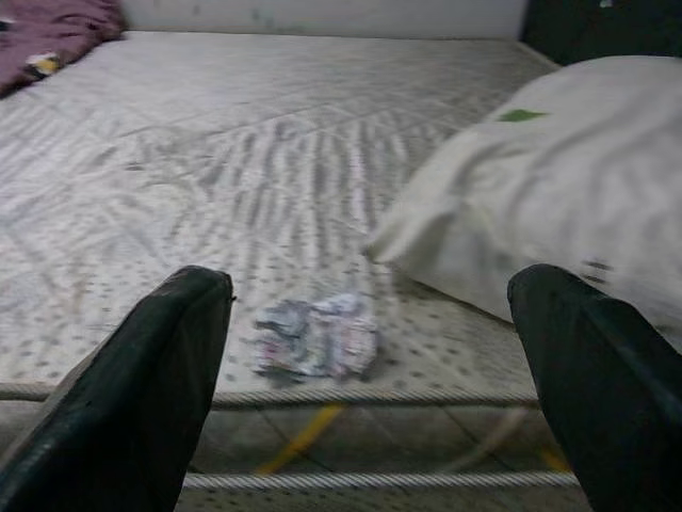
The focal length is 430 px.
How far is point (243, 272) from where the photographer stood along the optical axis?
17.81 inches

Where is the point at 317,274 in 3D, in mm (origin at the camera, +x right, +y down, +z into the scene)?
(-24, 20, 452)

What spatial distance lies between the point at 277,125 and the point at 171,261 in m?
0.399

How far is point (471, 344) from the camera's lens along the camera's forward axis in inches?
15.03

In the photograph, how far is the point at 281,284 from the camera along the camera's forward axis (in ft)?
1.444

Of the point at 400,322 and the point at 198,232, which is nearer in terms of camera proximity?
the point at 400,322

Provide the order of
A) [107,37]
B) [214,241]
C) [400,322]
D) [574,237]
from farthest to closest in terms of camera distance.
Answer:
[107,37] > [214,241] > [400,322] > [574,237]

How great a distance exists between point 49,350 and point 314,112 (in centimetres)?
61.4

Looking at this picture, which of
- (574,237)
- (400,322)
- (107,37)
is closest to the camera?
(574,237)

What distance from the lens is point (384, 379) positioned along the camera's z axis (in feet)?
1.160

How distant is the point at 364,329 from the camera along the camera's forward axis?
0.361 metres

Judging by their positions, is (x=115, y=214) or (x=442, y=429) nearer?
(x=442, y=429)

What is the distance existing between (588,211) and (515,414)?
0.167m

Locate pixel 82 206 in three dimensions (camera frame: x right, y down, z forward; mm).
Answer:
(-326, -62, 551)

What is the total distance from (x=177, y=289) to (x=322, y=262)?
389 mm

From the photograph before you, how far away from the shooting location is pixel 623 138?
36.4 cm

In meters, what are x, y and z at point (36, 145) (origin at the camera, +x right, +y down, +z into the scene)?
(-0.482, -0.174, 0.691)

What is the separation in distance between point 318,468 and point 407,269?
18.5cm

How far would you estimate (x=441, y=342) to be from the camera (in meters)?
0.382

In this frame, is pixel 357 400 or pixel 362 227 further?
pixel 362 227

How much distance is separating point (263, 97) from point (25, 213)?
507 millimetres

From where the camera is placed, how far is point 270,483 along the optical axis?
0.354m

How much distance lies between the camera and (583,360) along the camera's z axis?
74 mm
